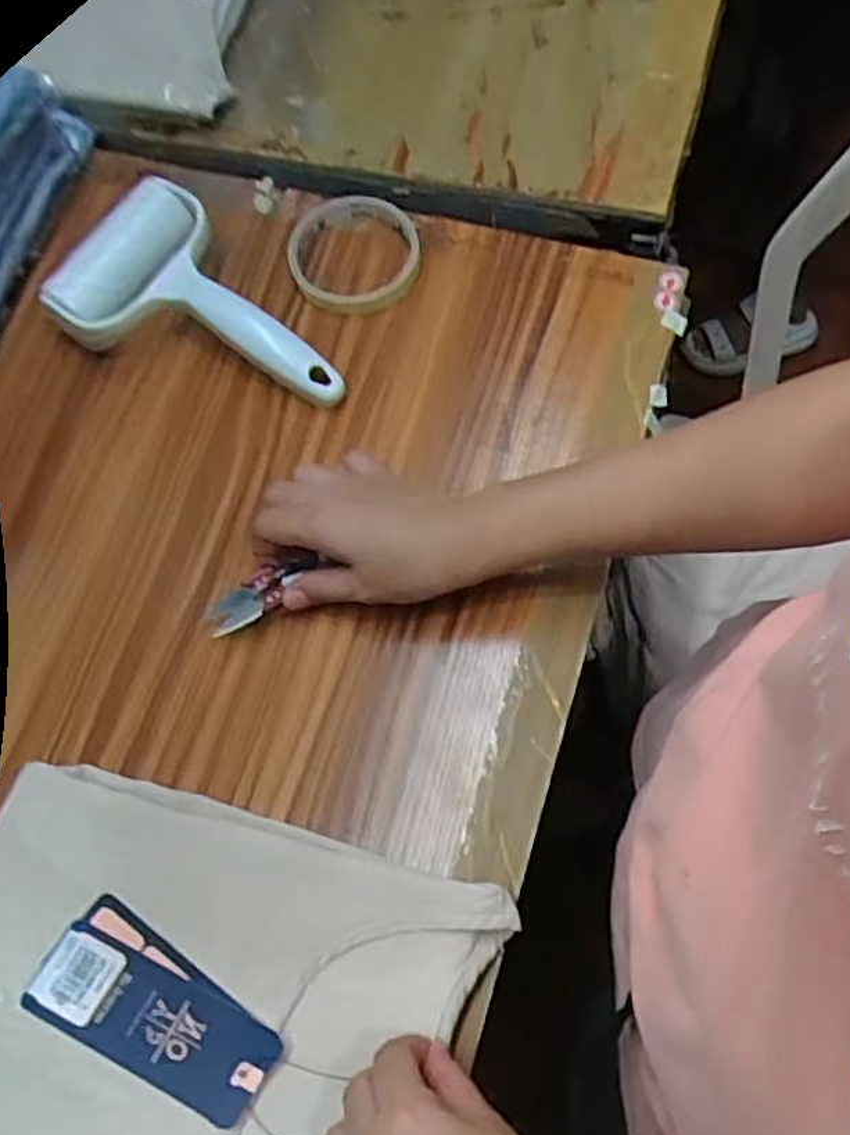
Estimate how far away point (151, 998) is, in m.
0.38
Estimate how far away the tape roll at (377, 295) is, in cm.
52.9
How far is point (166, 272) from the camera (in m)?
0.48
